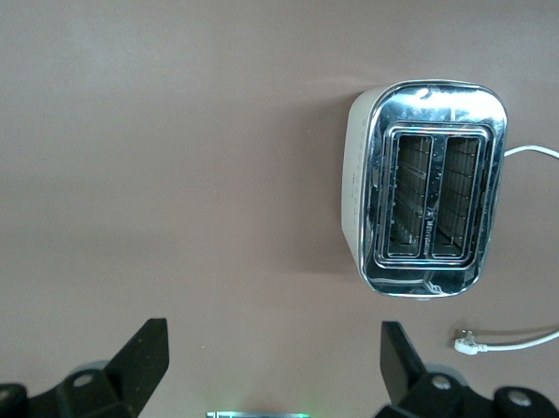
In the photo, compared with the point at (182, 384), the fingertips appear higher.
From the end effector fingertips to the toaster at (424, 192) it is 28.6 cm.
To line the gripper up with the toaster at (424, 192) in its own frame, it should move 15.0 cm to the right and 3.7 cm up.
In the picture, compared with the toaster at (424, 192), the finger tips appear lower.
